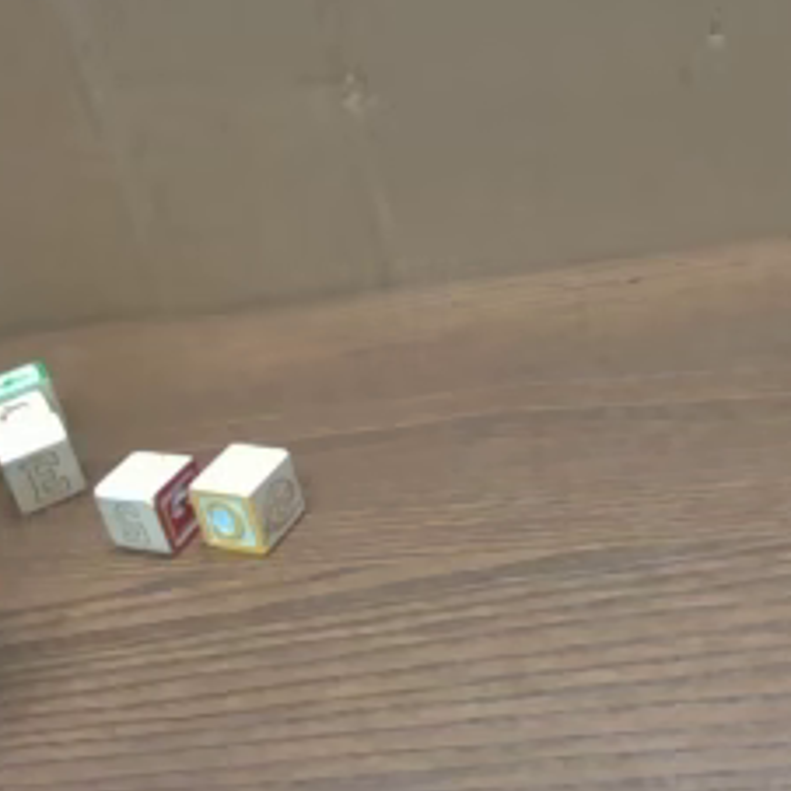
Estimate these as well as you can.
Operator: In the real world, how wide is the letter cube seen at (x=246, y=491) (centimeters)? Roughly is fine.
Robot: 5 centimeters
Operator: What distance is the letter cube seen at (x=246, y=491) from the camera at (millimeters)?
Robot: 432 millimeters
